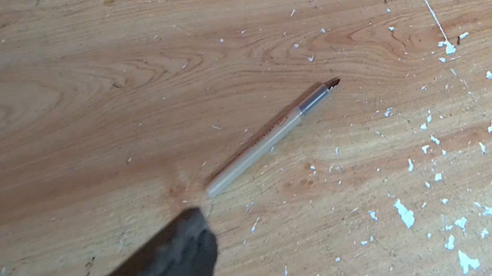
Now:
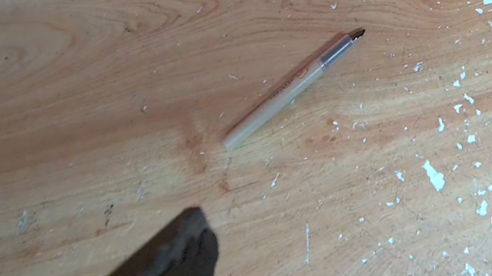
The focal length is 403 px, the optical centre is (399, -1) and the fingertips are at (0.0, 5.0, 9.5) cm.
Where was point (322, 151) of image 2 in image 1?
[300, 194]
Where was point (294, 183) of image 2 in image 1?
[273, 226]
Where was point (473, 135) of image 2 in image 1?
[440, 174]
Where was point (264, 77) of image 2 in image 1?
[245, 126]
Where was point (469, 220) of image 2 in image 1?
[438, 254]
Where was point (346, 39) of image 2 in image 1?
[323, 88]
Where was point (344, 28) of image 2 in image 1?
[320, 79]
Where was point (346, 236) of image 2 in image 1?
out of view
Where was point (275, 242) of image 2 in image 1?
out of view
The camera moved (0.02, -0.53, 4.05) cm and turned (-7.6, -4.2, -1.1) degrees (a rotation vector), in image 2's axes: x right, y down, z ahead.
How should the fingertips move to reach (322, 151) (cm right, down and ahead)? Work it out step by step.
Match in image 1: (300, 194)
Lens distortion: small, but non-square pixels can throw off triangulation
Depth ≈ 28.3 cm
Right of the camera ≈ -5.5 cm
Down from the camera ≈ 10.0 cm
Offset = (right, down, depth) - fingertips = (-5.5, 10.0, 28.3) - (0.0, 5.0, 9.5) = (-5.5, 5.0, 18.8) cm
Between the fingers? no
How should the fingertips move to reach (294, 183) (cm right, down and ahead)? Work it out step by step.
Match in image 1: (273, 226)
Lens distortion: small, but non-square pixels can throw off triangulation
Depth ≈ 27.4 cm
Right of the camera ≈ -7.2 cm
Down from the camera ≈ 11.7 cm
Offset = (right, down, depth) - fingertips = (-7.2, 11.7, 27.4) - (0.0, 5.0, 9.5) = (-7.2, 6.7, 17.9) cm
Between the fingers? no
